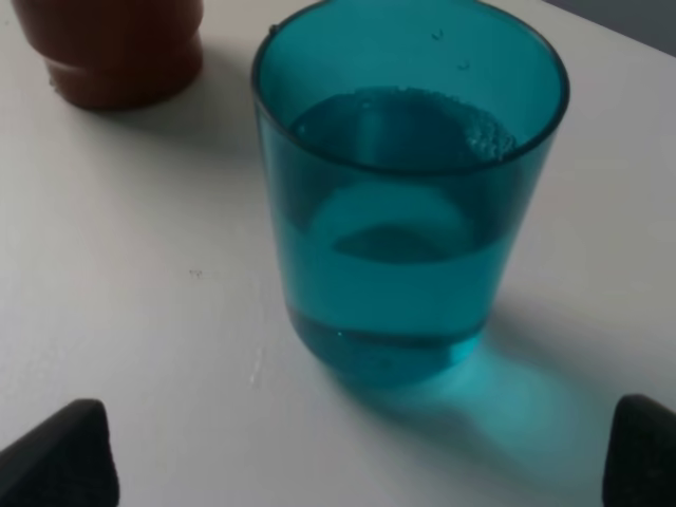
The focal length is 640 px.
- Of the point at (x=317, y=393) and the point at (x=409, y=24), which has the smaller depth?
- the point at (x=409, y=24)
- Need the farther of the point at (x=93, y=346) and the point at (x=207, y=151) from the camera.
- the point at (x=207, y=151)
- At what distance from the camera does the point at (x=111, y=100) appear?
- 289 mm
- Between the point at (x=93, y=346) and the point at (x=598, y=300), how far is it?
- 174 mm
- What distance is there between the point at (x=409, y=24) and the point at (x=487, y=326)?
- 104 mm
